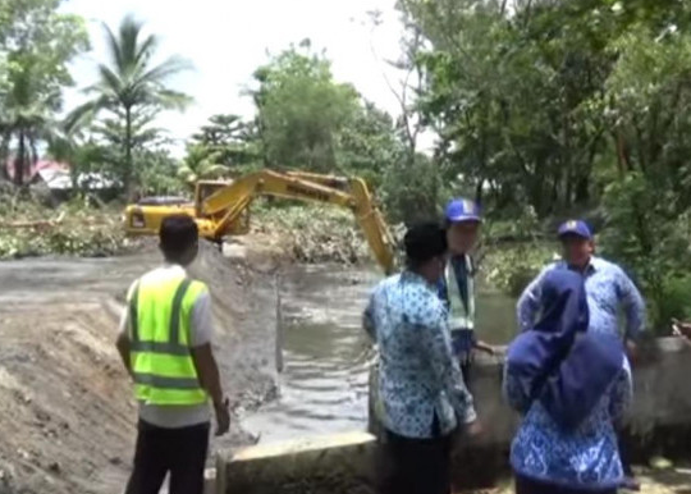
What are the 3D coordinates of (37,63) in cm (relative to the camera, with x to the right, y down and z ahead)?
(-1352, -807, 4666)

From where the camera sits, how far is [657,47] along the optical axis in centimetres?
1602

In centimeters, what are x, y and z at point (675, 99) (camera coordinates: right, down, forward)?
(529, -237, 1674)

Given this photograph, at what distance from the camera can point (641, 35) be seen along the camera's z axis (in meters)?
15.9

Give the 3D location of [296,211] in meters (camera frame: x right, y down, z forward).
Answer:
(-1.88, -1.34, 40.34)

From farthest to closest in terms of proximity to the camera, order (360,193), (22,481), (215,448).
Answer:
(360,193)
(215,448)
(22,481)

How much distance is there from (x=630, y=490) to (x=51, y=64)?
44943 millimetres

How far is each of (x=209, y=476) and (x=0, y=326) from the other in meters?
7.52

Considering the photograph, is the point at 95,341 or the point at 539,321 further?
the point at 95,341

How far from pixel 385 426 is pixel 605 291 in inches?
62.0

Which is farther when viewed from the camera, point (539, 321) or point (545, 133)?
point (545, 133)

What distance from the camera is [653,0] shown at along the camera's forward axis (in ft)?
24.3

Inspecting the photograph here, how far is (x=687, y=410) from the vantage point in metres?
6.90

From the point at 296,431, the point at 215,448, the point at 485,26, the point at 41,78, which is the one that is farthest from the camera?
the point at 41,78

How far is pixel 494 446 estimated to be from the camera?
6267mm

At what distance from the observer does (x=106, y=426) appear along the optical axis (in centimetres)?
1048

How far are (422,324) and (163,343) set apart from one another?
45.6 inches

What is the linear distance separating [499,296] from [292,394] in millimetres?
10261

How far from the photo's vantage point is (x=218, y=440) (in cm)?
1056

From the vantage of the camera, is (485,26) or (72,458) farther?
(485,26)

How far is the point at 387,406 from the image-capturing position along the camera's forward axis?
173 inches

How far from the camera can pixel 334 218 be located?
3961 centimetres

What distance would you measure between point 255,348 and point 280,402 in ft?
11.5
